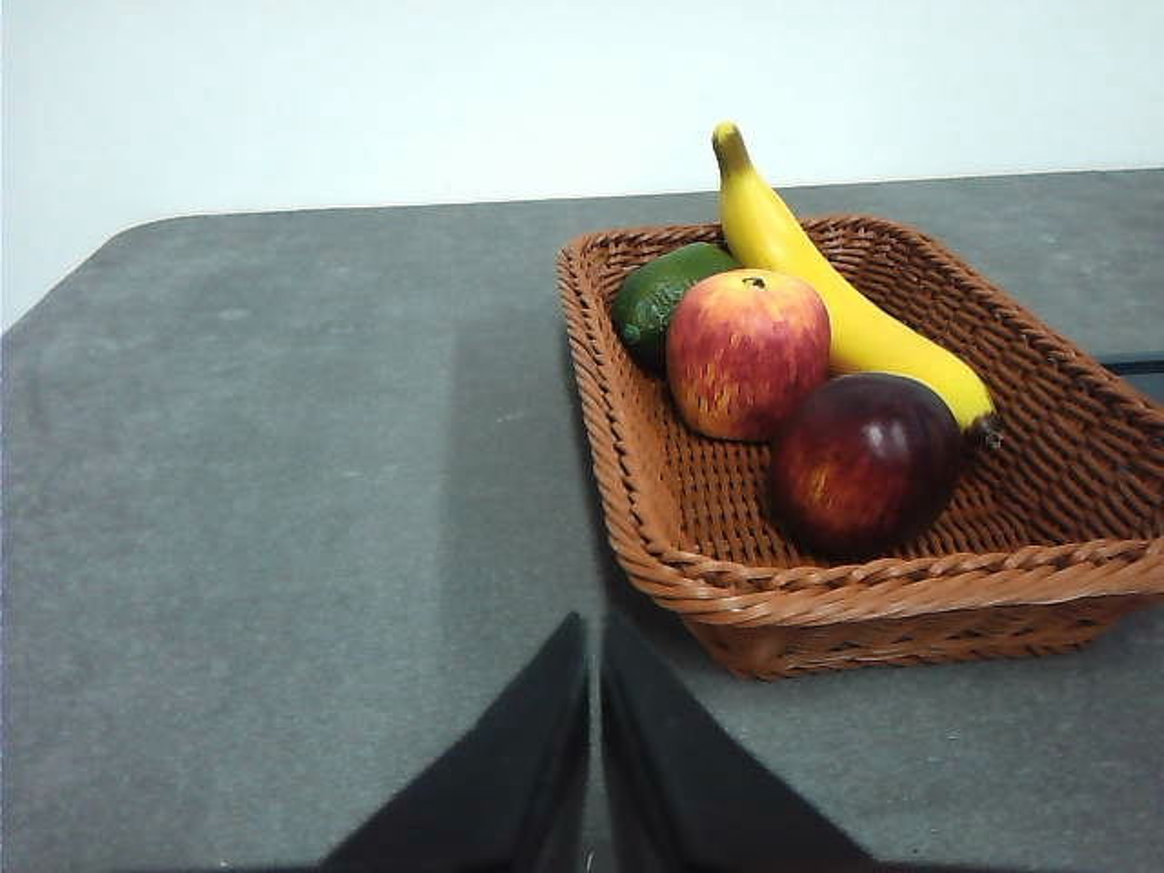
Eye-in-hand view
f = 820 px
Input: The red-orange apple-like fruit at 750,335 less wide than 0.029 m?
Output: no
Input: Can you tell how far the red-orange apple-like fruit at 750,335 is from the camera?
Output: about 0.328 m
